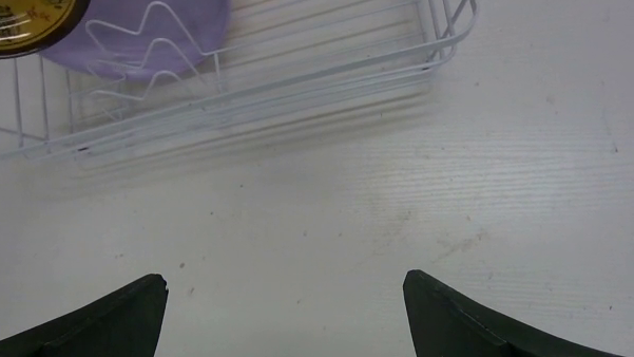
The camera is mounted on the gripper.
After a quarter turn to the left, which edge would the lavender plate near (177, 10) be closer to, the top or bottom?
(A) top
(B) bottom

(B) bottom

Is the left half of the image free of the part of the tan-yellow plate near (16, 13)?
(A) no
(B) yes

(A) no

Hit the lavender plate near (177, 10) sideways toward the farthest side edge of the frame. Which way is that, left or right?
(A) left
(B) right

(B) right

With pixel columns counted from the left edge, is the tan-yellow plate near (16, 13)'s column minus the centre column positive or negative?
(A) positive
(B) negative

(B) negative

